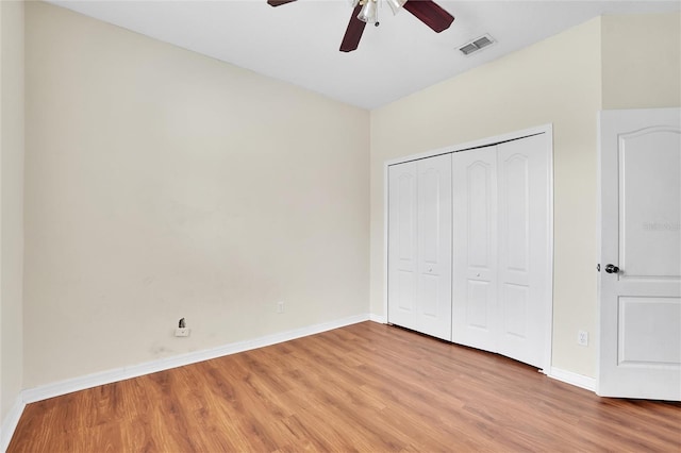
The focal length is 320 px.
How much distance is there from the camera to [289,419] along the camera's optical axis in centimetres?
210

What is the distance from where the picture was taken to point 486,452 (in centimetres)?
179

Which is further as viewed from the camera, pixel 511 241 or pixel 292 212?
pixel 292 212

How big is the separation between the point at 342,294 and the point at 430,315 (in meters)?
1.14

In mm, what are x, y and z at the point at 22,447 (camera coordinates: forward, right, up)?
(1825, -1825, -1269)

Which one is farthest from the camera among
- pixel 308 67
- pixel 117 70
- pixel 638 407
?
pixel 308 67

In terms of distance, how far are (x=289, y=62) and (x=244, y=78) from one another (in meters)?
0.53

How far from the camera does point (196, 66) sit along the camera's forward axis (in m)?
3.07

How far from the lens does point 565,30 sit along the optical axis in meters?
2.68

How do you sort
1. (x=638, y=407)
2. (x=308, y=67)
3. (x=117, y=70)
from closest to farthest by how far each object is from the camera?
(x=638, y=407), (x=117, y=70), (x=308, y=67)

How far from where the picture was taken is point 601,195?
7.97 ft

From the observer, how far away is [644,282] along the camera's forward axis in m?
2.36

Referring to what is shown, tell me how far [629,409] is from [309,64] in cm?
393

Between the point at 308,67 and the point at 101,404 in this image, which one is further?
the point at 308,67

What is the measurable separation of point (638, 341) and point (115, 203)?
4.22 meters

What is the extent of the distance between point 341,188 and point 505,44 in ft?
7.60

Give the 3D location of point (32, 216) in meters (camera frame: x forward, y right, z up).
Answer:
(2.31, -2.24, 0.07)

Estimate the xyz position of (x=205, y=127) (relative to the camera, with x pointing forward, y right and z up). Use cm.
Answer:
(311, -132, 98)

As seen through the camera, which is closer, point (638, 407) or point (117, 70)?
point (638, 407)

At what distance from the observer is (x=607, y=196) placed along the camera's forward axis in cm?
242

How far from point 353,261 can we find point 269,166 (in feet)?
5.57

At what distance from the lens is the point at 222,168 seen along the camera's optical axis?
10.6 feet

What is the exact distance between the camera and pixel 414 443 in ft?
6.09
